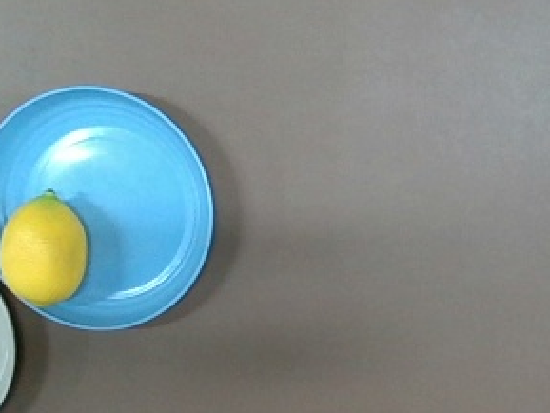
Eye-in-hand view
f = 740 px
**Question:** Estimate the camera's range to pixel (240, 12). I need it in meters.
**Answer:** Roughly 0.622 meters.

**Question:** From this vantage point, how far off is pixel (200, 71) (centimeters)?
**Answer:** Roughly 63.3 centimeters.

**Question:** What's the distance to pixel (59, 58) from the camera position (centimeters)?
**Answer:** Roughly 65.6 centimeters.

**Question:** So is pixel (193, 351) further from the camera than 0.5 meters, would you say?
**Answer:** Yes.

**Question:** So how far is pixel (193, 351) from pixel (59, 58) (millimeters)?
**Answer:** Roughly 270 millimeters.

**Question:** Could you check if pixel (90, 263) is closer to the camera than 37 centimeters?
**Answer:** No.

